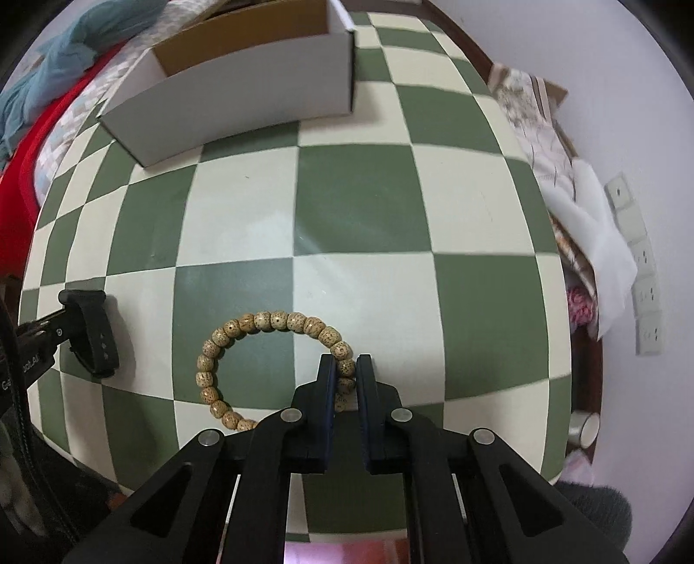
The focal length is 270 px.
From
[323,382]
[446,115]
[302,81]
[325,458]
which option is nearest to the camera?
[325,458]

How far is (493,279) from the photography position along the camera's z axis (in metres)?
0.139

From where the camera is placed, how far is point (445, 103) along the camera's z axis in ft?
0.558

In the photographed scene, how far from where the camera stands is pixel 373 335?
0.439 feet

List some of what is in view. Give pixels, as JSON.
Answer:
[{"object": "watch", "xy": [93, 334]}, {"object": "wooden bead bracelet", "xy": [269, 323]}]

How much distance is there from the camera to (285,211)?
0.148m

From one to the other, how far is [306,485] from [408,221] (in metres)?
0.158

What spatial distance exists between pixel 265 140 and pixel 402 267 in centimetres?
13.0

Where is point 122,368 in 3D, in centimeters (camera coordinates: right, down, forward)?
(-15.0, 4.9, 12.8)

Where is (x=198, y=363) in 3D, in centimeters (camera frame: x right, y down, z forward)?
(-8.0, 3.7, 12.7)

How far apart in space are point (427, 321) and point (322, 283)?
58 millimetres

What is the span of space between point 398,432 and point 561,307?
148mm

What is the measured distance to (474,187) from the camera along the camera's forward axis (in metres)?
0.152

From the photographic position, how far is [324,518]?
0.367 feet

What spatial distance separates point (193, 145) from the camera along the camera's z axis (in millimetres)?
164

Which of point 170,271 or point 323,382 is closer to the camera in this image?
point 323,382

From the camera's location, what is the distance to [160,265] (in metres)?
0.142

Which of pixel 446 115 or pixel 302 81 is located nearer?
pixel 302 81
